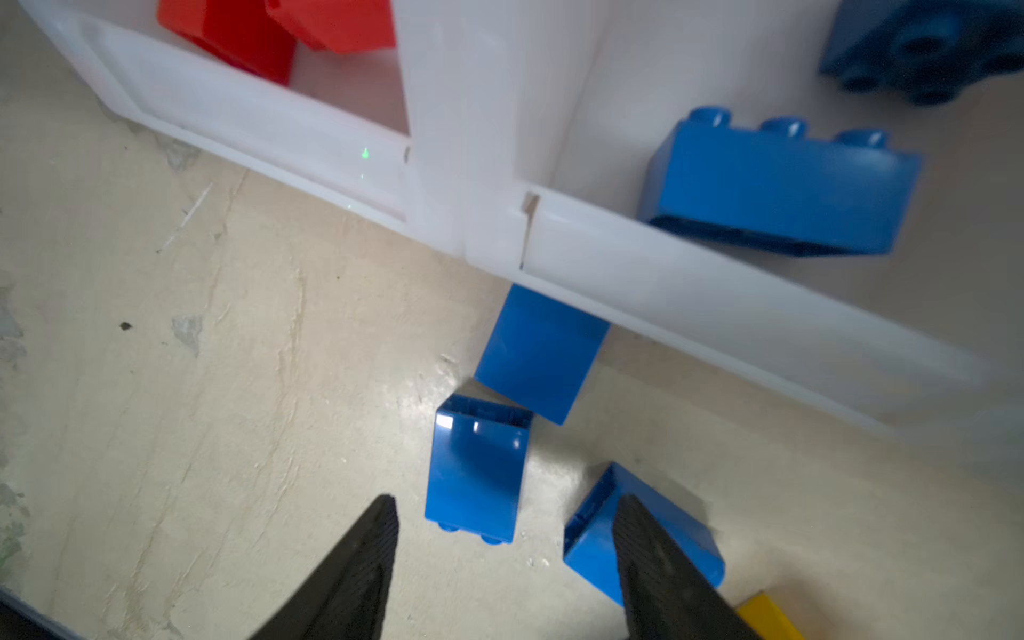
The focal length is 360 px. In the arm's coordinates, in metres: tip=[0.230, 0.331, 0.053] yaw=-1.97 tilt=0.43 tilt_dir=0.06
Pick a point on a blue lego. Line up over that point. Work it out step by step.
Blue lego: at (769, 190)
Spot straight below the gripper: (519, 468)
Error right in the picture ~ 0.061 m
Error up in the picture ~ 0.077 m
Picture right, in the arm's axes = (cos(yaw), sin(yaw)) = (cos(-1.97), sin(-1.97)) = (-0.389, -0.921)
Picture up, in the arm's axes = (-sin(yaw), cos(yaw)) = (0.921, -0.389)
Move = error right * picture right + error up * picture up = 0.061 * (-0.389, -0.921) + 0.077 * (0.921, -0.389) = (0.047, -0.086) m
Goal = tip + move = (0.230, 0.331) + (0.047, -0.086) = (0.277, 0.245) m
Length of the move = sqrt(0.047**2 + (-0.086)**2) = 0.098 m
Lined up before moving (within 0.02 m)? 0.098 >= 0.02, so no
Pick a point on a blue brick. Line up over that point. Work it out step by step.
Blue brick: at (545, 338)
Spot straight below the gripper: (519, 468)
Error right in the picture ~ 0.009 m
Error up in the picture ~ 0.042 m
Picture right, in the arm's axes = (cos(yaw), sin(yaw)) = (cos(-1.97), sin(-1.97)) = (-0.389, -0.921)
Picture up, in the arm's axes = (-sin(yaw), cos(yaw)) = (0.921, -0.389)
Move = error right * picture right + error up * picture up = 0.009 * (-0.389, -0.921) + 0.042 * (0.921, -0.389) = (0.035, -0.025) m
Goal = tip + move = (0.230, 0.331) + (0.035, -0.025) = (0.265, 0.306) m
Length of the move = sqrt(0.035**2 + (-0.025)**2) = 0.043 m
Lined up before moving (within 0.02 m)? 0.043 >= 0.02, so no
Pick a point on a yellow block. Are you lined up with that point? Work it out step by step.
Yellow block: at (759, 612)
Spot straight below the gripper: (519, 468)
Error right in the picture ~ 0.080 m
Error up in the picture ~ -0.045 m
Picture right, in the arm's axes = (cos(yaw), sin(yaw)) = (cos(-1.97), sin(-1.97)) = (-0.389, -0.921)
Picture up, in the arm's axes = (-sin(yaw), cos(yaw)) = (0.921, -0.389)
Move = error right * picture right + error up * picture up = 0.080 * (-0.389, -0.921) + (-0.045) * (0.921, -0.389) = (-0.073, -0.056) m
Goal = tip + move = (0.230, 0.331) + (-0.073, -0.056) = (0.157, 0.275) m
Length of the move = sqrt((-0.073)**2 + (-0.056)**2) = 0.092 m
Lined up (within 0.02 m)? 0.092 >= 0.02, so no
